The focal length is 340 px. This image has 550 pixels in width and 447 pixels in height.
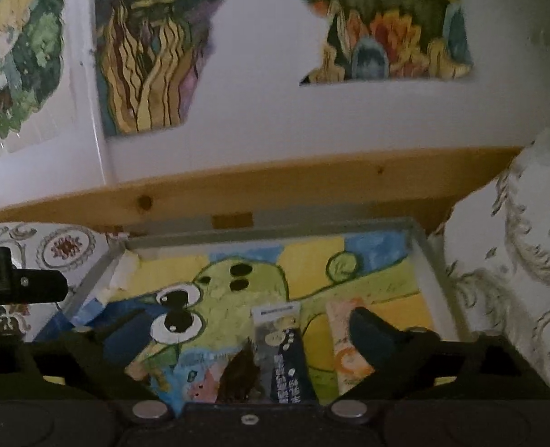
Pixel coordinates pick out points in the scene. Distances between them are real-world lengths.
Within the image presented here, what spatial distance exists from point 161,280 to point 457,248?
313mm

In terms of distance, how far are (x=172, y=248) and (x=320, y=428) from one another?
1.224 feet

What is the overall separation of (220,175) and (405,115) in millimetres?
249

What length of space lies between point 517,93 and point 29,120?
774 mm

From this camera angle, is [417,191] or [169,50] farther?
[169,50]

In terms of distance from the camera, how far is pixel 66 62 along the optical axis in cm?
42.0

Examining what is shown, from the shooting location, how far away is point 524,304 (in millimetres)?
202

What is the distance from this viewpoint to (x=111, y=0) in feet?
1.265

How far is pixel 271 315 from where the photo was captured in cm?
30.3

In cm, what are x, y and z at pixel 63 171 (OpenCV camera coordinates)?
(-34.5, -8.9, 47.7)

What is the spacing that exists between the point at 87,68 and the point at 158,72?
0.417 feet

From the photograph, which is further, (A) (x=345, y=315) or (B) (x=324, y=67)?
(B) (x=324, y=67)

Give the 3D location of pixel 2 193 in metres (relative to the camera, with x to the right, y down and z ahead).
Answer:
(-0.529, -0.063, 0.507)

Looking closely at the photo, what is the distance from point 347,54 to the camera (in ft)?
1.280

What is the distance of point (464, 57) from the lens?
1.203 ft

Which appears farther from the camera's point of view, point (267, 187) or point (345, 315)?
point (267, 187)

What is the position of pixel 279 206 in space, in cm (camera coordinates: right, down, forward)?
(0.5, -2.0, 39.2)

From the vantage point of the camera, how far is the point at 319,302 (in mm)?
308

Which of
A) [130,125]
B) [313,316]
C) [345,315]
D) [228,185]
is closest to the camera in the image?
[345,315]

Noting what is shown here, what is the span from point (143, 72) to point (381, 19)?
331 millimetres

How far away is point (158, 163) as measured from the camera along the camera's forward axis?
1.510 ft

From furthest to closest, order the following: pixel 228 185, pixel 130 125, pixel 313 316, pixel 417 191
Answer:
pixel 130 125 → pixel 228 185 → pixel 417 191 → pixel 313 316

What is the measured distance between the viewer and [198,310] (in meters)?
0.321
